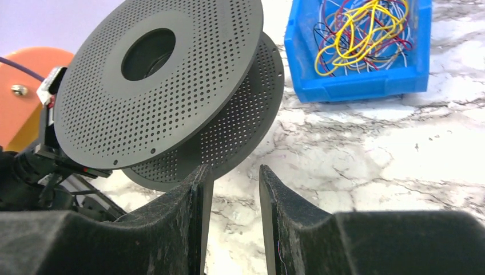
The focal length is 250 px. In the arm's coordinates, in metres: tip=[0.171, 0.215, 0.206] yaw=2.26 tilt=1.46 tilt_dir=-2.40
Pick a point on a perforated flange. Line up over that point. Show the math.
Perforated flange: pixel (226, 140)
Spot straight below the gripper: (319, 233)
Gap right in the picture ~ -0.028 m
Gap up in the picture ~ 0.048 m
Picture right, in the arm's axes = (cos(yaw), sin(yaw)) = (cos(2.26), sin(2.26)) = (-0.636, 0.772)
Picture up, in the arm's axes = (-sin(yaw), cos(yaw)) = (-0.772, -0.636)
Move = gap right * picture right + gap up * picture up = -0.028 * (-0.636, 0.772) + 0.048 * (-0.772, -0.636) = (-0.019, -0.052) m
Target = tip + move = (0.171, 0.215) + (-0.019, -0.052) = (0.152, 0.163) m
Length of the move = sqrt((-0.019)**2 + (-0.052)**2) = 0.055 m
Lined up to begin with (within 0.02 m)? 0.055 >= 0.02, so no
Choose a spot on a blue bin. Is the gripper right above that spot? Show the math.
Blue bin: pixel (398, 80)
Spot straight below the gripper: (319, 233)
Gap right in the picture ~ 0.129 m
Gap up in the picture ~ 0.140 m
Picture right, in the arm's axes = (cos(yaw), sin(yaw)) = (cos(2.26), sin(2.26)) = (-0.636, 0.772)
Picture up, in the arm's axes = (-sin(yaw), cos(yaw)) = (-0.772, -0.636)
Move = gap right * picture right + gap up * picture up = 0.129 * (-0.636, 0.772) + 0.140 * (-0.772, -0.636) = (-0.190, 0.011) m
Target = tip + move = (0.171, 0.215) + (-0.190, 0.011) = (-0.019, 0.226) m
Length of the move = sqrt((-0.190)**2 + 0.011**2) = 0.190 m
Lined up (within 0.02 m)? 0.190 >= 0.02, so no
